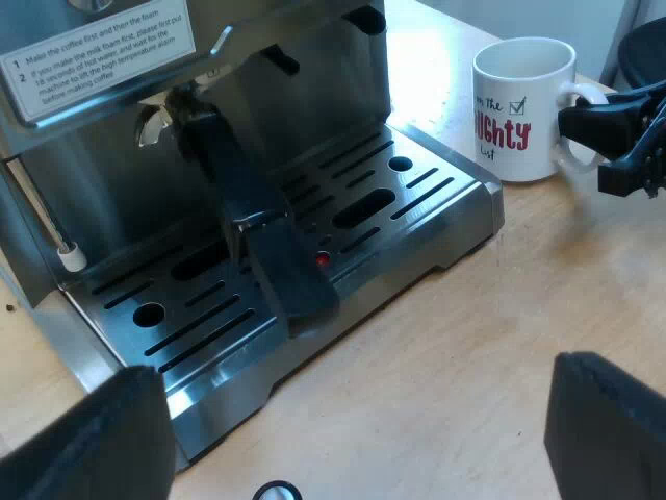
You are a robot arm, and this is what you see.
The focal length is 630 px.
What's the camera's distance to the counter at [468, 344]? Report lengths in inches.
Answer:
17.4
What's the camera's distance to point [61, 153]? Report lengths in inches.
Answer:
13.7
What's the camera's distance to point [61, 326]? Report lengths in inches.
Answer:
15.2
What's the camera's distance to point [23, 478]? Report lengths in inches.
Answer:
3.1
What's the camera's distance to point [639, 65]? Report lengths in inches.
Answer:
41.4
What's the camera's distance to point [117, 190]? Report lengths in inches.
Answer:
15.2
